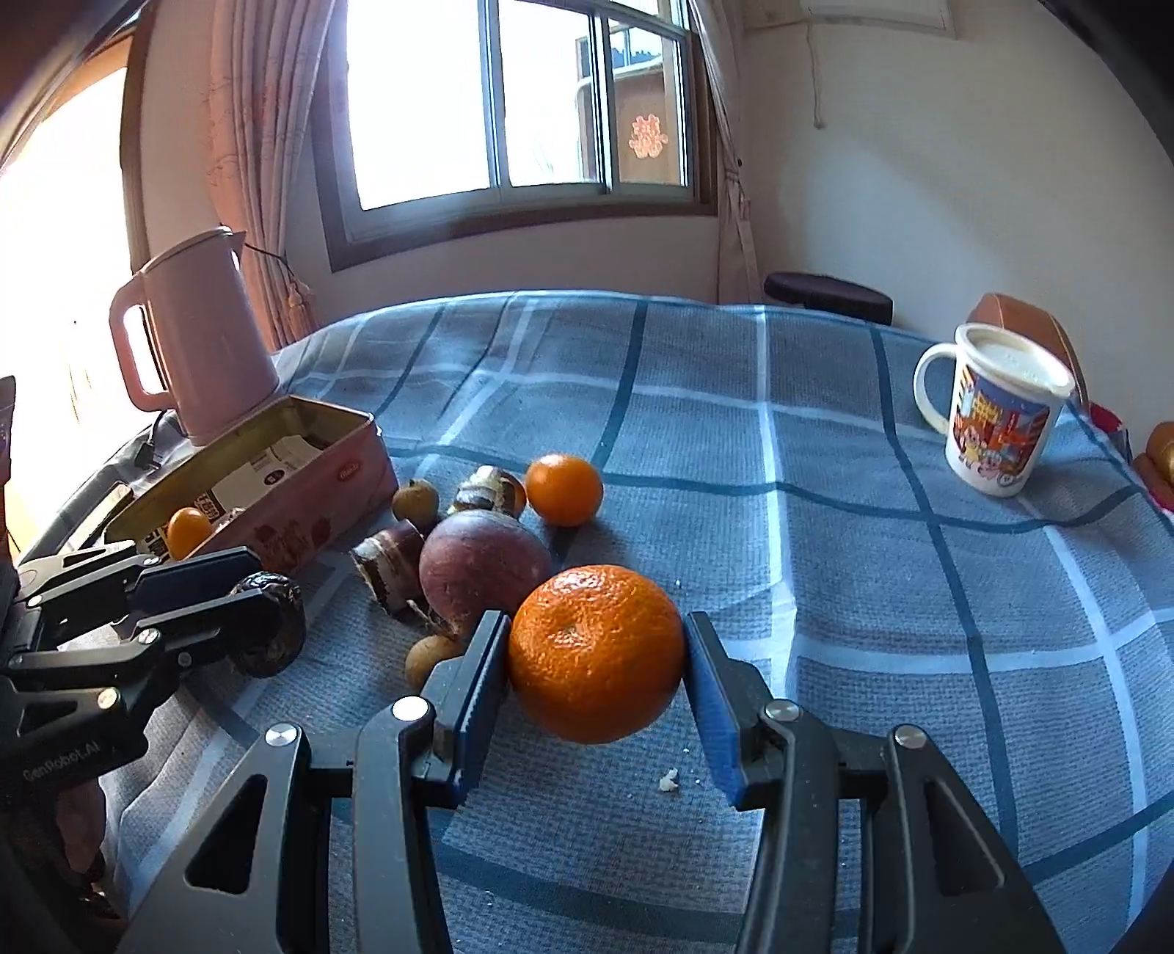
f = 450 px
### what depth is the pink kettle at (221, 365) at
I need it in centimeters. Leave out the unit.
34.0

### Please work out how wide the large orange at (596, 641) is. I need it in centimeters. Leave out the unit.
4.2

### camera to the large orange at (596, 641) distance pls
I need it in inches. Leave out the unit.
3.8

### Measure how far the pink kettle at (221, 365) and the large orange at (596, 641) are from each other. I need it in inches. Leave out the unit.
19.5

